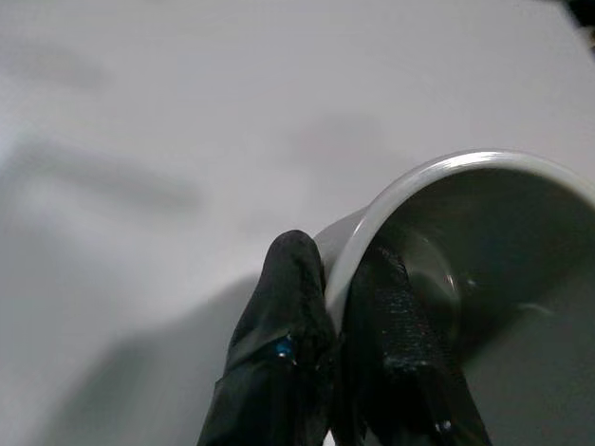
### At what distance from the camera does the surface at (146, 206) appear?
17.1 centimeters

### 4.7 centimeters: is the surface at (545, 172) farther than that from the camera? Reply YES or NO.
YES

### How far into the scene is the surface at (468, 304), counting from the camera?
14.8 centimeters

### The surface at (78, 155) is how far from the camera?
17.2 centimeters

### the surface at (133, 390) further from lens than the surface at (291, 250)
Reply YES or NO.
YES

### For this image, determine the depth of the surface at (111, 179).
17.2 centimeters

